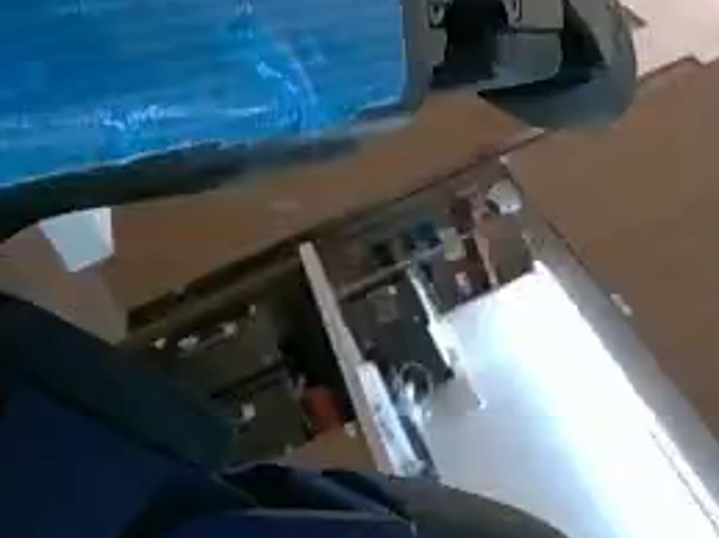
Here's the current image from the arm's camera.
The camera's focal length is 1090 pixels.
Input: what depth is the point at (348,320) at
A: 1.81 m B: 0.96 m C: 3.44 m
Output: C
Input: What's the range from the camera to the point at (626,178)?
A: 3.41 m B: 2.35 m
Output: A
Input: Which one's nearer, the point at (687,195) or the point at (390,192)?
A: the point at (687,195) B: the point at (390,192)
Output: A
Input: Which is farther out, the point at (387,395) or the point at (509,270)?
A: the point at (387,395) B: the point at (509,270)
Output: B
Input: Estimate depth: the point at (420,262).
A: 7.75 m B: 3.66 m C: 11.28 m D: 5.33 m
Output: B
Input: Based on this photo, what's the distance between the point at (420,262) and the point at (348,320)?
A: 0.37 m B: 0.54 m
Output: A
